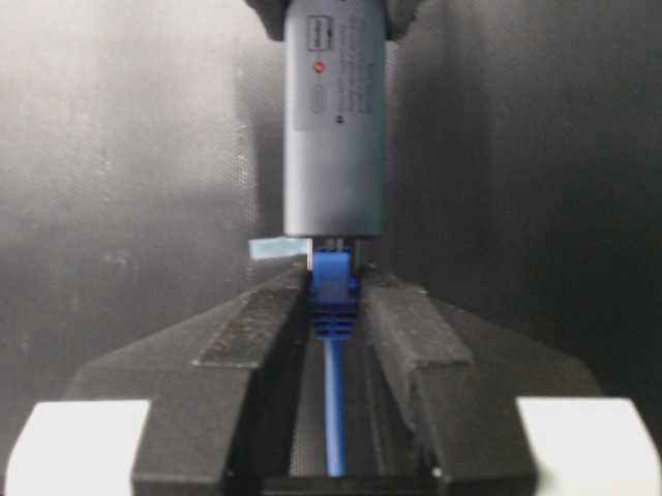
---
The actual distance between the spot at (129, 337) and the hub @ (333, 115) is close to 3 in.
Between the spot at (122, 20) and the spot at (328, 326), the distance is 4 in.
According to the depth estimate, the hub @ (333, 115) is 6 in from the camera.
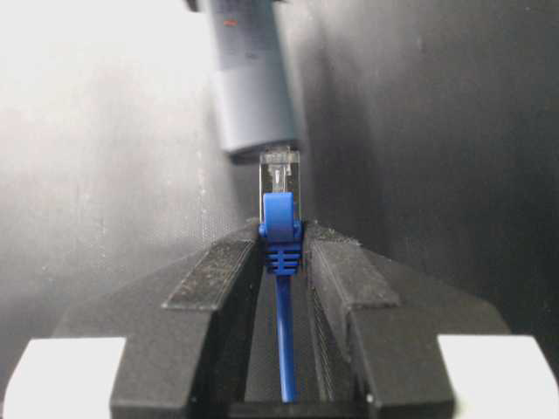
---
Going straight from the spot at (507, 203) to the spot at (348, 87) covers 3 in.
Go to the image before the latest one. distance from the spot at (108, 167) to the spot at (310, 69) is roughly 3 in
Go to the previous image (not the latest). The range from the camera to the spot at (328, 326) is 6 in.
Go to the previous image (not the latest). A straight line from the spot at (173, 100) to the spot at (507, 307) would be 4 in long.
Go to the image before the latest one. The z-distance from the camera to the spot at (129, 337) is 7 in.
